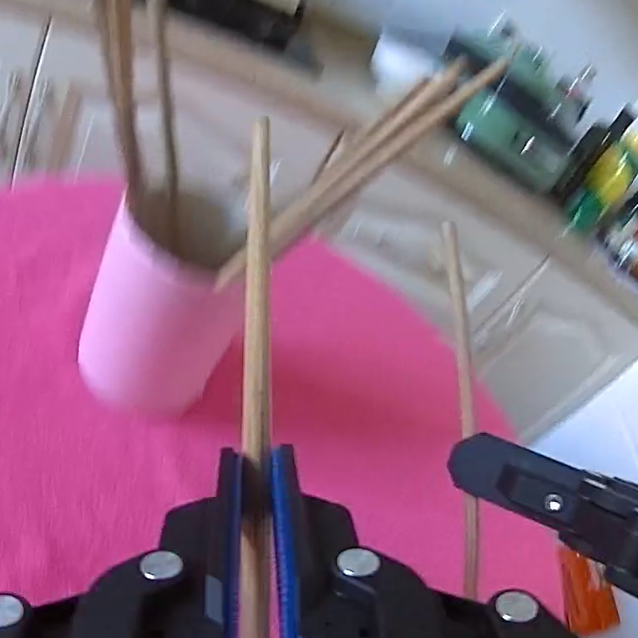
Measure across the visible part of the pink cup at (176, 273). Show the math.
Real size ≈ 12.5 cm
Edges: (138, 413), (198, 195)
Apparent size = sqrt((198 - 138)^2 + (413 - 195)^2) = 226 px
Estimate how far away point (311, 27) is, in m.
0.879
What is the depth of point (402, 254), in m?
0.751
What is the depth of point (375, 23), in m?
0.969
